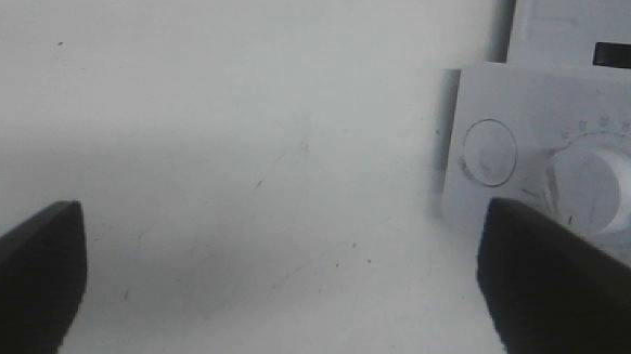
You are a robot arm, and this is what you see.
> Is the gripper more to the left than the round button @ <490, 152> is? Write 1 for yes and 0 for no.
1
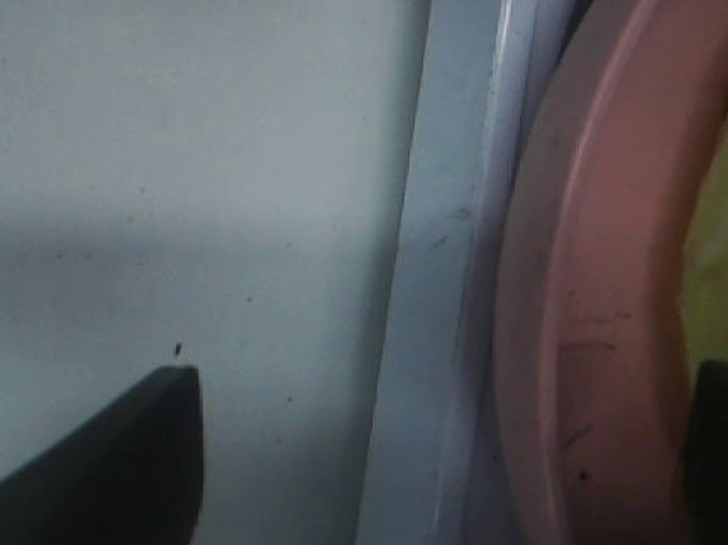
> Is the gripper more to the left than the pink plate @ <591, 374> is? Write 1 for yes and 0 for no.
1
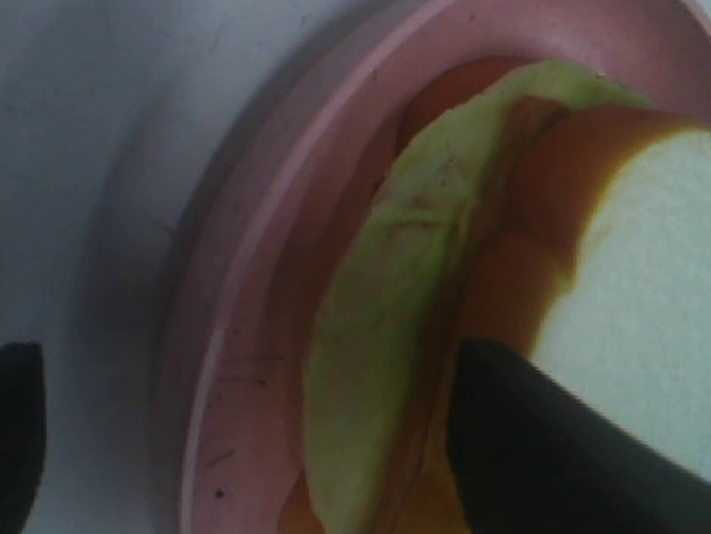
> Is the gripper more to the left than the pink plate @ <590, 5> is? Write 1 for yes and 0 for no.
1
